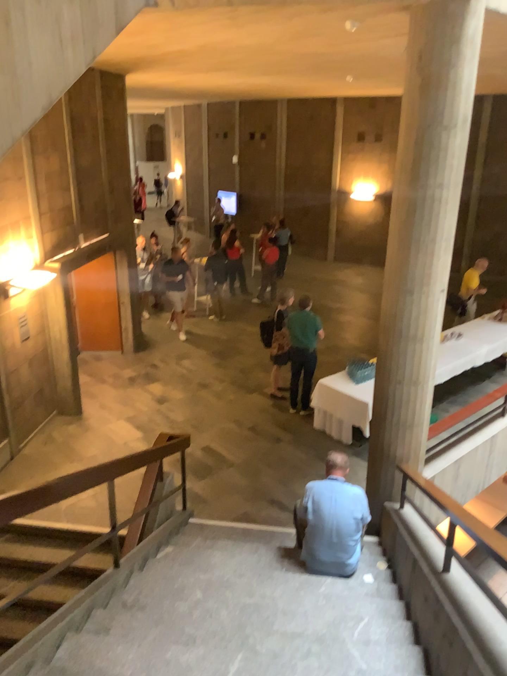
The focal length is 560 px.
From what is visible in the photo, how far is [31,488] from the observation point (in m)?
2.89

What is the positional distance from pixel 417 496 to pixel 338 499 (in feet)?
2.19

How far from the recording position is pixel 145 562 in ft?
14.5

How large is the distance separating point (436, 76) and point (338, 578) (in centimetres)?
392

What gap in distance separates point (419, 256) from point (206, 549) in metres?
3.06

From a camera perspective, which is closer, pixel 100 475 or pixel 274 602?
pixel 100 475

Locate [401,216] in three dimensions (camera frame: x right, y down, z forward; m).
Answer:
(1.21, -0.93, 4.57)

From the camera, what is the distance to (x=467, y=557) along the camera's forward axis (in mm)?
2566

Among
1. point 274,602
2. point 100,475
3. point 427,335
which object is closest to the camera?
point 100,475

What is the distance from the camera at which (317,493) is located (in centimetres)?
442

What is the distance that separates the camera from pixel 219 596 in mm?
3881

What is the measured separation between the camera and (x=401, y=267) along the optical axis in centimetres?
469

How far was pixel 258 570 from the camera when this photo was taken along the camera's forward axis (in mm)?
4496

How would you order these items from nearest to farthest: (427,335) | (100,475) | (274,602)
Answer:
(100,475), (274,602), (427,335)

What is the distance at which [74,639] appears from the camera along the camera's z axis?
3088 mm

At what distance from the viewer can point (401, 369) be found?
4.96m

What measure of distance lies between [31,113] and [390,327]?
3282mm

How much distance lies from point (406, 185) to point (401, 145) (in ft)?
1.01

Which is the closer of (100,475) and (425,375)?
(100,475)

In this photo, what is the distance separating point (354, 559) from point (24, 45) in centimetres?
412

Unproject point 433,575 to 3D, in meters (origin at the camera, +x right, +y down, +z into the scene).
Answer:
(0.98, 1.34, 3.06)

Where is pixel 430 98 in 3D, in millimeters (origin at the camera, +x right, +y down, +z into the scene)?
(1358, -1776, 4277)
